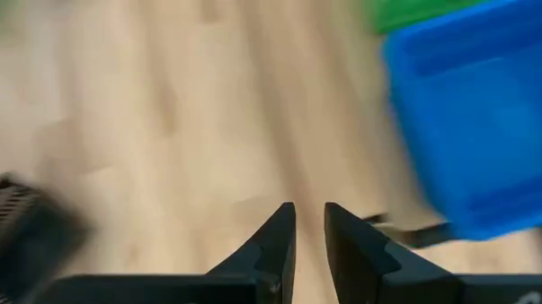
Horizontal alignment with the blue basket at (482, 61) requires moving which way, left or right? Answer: Should be right.
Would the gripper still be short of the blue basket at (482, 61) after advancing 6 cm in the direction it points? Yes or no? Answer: Yes.
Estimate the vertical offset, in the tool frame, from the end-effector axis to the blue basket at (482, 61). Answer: Move 5.2 cm up.
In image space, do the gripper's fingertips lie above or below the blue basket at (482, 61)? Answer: In the image, the gripper's fingertips are below the blue basket at (482, 61).
